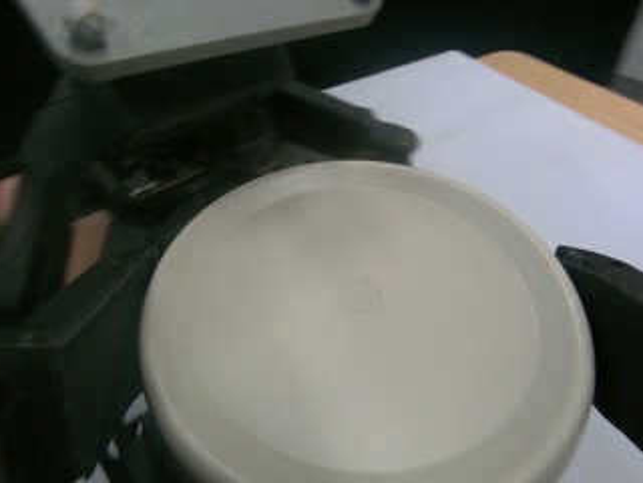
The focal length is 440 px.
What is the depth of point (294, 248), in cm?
8.3
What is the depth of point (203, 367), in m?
0.068
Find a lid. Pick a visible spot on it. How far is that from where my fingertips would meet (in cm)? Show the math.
Where the fingertips would meet: at (347, 266), depth ≈ 11.2 cm
Lid: at (368, 343), depth ≈ 7.1 cm
Ahead = object depth − fingertip depth = 7.1 − 11.2 = -4.1 cm
Right of the fingertips ≈ 0.0 cm
Down from the fingertips ≈ 1.0 cm
Distance = √(ahead² + right² + down²) = √((-4.1)² + 0.0² + 1.0²) = 4.2 cm
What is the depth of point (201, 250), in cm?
8.2
